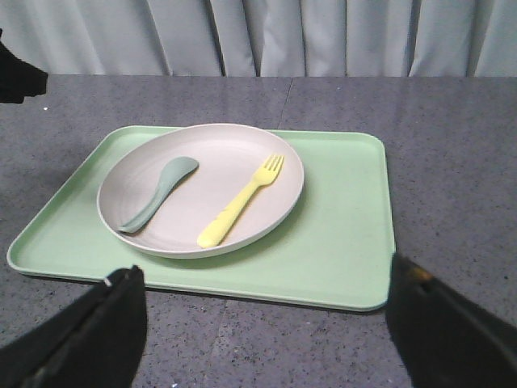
Taken left-right from the claw, the spoon at [180, 166] is located 10 cm to the left.
From the end effector fingertips to the fork at [266, 174] it is 36 cm.
The left/right displacement of the plate at [229, 151] relative to the tool tip is 4 cm to the left.
The plate at [229, 151] appears at a camera distance of 51 cm.
In the photo, the light green tray at [325, 258] is found to the right of the gripper.
